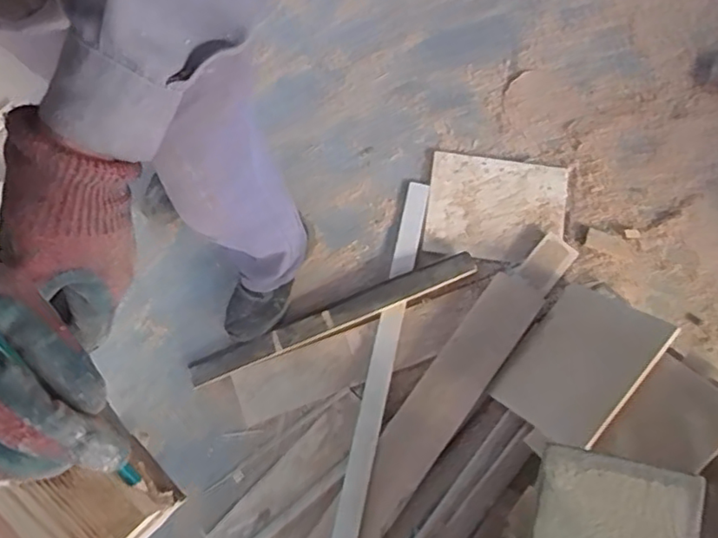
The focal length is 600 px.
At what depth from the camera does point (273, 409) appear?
3.969 ft

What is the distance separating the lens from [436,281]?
1.231m

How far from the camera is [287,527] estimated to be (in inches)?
43.95

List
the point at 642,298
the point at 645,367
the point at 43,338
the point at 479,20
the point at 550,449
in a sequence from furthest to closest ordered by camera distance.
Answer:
the point at 479,20
the point at 642,298
the point at 645,367
the point at 550,449
the point at 43,338

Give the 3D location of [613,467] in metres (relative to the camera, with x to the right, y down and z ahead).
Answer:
(0.353, 0.276, 0.831)

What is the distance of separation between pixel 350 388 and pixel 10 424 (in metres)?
0.985

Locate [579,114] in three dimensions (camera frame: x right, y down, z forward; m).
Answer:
(0.493, -0.344, 1.336)

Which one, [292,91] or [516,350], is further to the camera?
[292,91]

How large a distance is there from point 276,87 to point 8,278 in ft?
3.734

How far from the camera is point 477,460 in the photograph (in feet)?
3.737

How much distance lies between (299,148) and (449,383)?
0.597 m

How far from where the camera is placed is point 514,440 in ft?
3.727

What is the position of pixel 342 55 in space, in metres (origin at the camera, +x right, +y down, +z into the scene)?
(-0.038, -0.493, 1.376)

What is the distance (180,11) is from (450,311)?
0.995 meters

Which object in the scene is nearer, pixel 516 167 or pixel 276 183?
pixel 276 183

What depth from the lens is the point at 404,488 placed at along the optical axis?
1.121 meters

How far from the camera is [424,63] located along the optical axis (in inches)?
54.52

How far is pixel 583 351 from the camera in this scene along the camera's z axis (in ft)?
3.831

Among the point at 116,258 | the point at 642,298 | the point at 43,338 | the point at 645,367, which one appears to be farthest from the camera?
the point at 642,298

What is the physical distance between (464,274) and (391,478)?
424mm

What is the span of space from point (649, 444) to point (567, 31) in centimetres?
92.5

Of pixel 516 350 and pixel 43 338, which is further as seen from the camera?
pixel 516 350

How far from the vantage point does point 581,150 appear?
51.82 inches
